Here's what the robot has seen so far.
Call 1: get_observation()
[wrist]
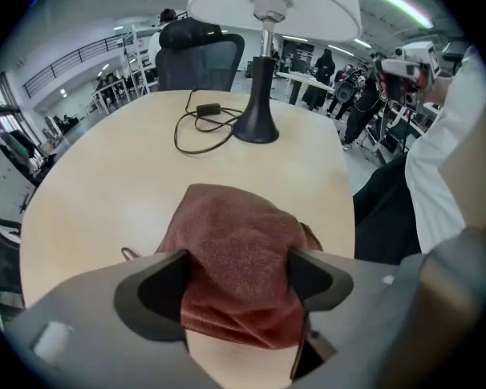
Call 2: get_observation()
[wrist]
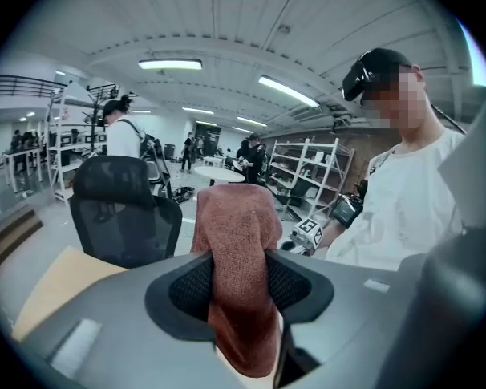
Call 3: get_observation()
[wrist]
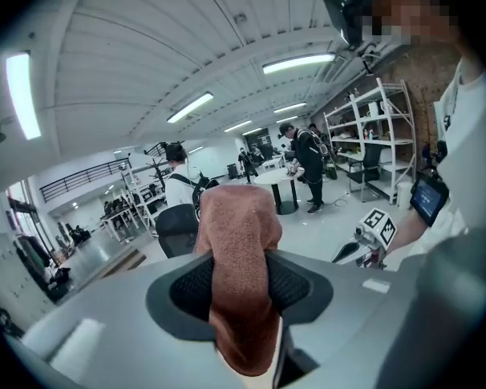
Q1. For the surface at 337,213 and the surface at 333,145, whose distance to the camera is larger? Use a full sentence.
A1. Of the two, the surface at 337,213 and the surface at 333,145, the farther is the surface at 333,145.

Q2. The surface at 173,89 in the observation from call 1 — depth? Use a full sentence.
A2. The picture puts the surface at 173,89 in the observation from call 1 at a depth of 43 cm.

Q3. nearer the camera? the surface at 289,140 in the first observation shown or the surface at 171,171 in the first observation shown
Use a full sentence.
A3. Of the surface at 289,140 in the first observation shown and the surface at 171,171 in the first observation shown, the shallower in depth is the surface at 171,171 in the first observation shown.

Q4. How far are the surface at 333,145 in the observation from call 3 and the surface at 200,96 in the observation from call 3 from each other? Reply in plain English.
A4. Straight-line distance, the surface at 333,145 in the observation from call 3 to the surface at 200,96 in the observation from call 3: 454 cm.

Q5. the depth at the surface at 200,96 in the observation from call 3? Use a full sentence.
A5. The distance between the lens and the surface at 200,96 in the observation from call 3 is 169 cm.

